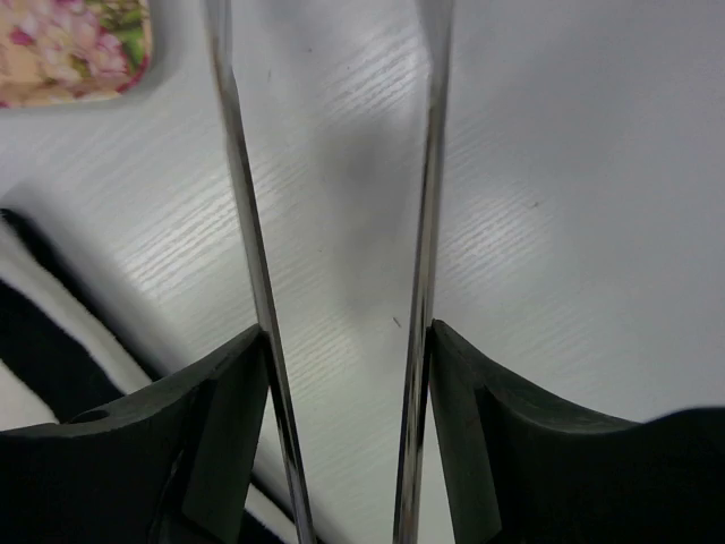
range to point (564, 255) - 209 millimeters.
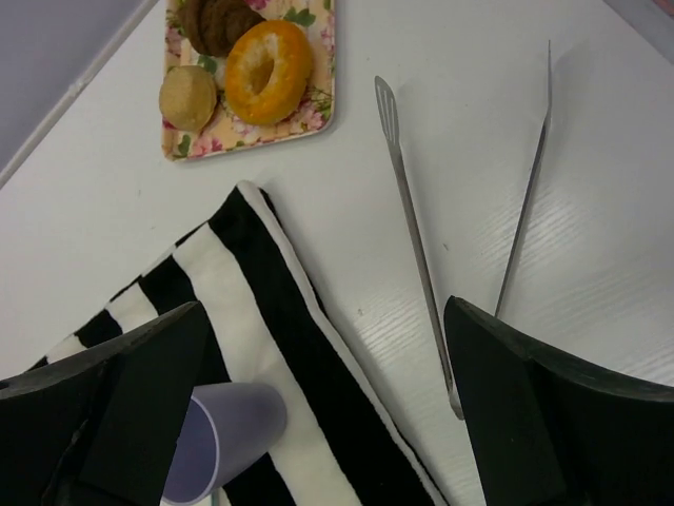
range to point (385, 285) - 349 millimeters.
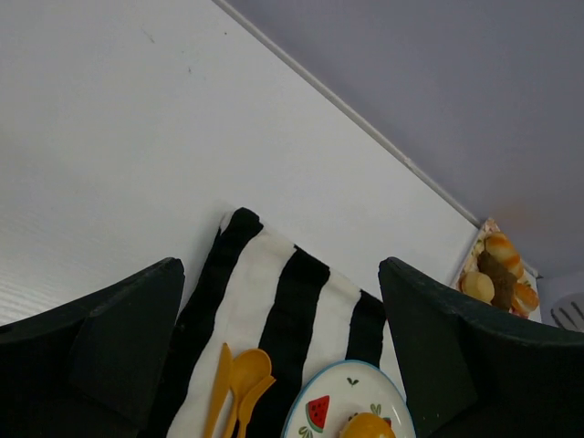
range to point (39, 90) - 310 millimeters.
